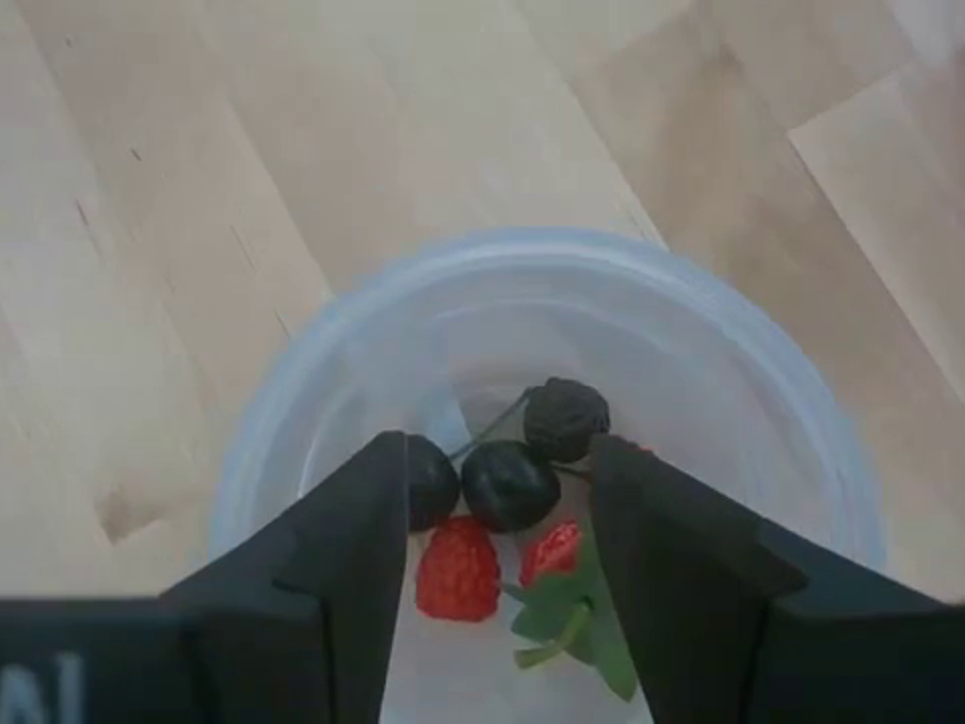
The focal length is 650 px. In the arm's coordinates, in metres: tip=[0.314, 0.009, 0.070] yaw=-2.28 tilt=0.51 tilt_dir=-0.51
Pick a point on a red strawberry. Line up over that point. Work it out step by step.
Red strawberry: at (459, 574)
Spot straight below the gripper: (515, 461)
Gap right in the image: about -0.013 m
Gap up in the image: about -0.026 m
Image right, in the arm's axes = (cos(yaw), sin(yaw)) = (cos(-2.28), sin(-2.28)) = (-0.651, -0.759)
Image up, in the arm's axes = (-sin(yaw), cos(yaw)) = (0.759, -0.651)
Move = gap right * image right + gap up * image up = -0.013 * (-0.651, -0.759) + (-0.026) * (0.759, -0.651) = (-0.011, 0.027) m
Goal = tip + move = (0.314, 0.009) + (-0.011, 0.027) = (0.303, 0.036) m
Distance to move = sqrt((-0.011)^2 + 0.027^2) = 0.029 m
Lined up already (within 0.02 m)? 0.029 >= 0.02, so no
